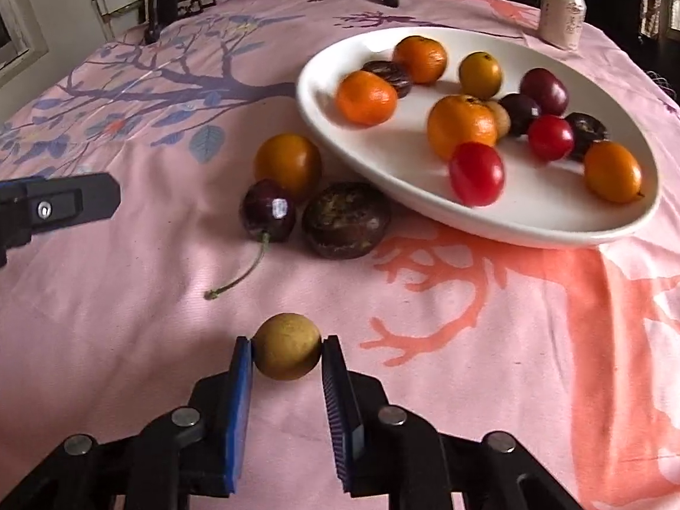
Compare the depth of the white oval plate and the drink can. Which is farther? drink can
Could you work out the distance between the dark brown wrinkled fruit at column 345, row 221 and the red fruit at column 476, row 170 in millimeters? 68
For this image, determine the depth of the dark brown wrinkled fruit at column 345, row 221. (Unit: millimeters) 155
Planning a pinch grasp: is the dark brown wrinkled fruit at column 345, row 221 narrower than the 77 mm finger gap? yes
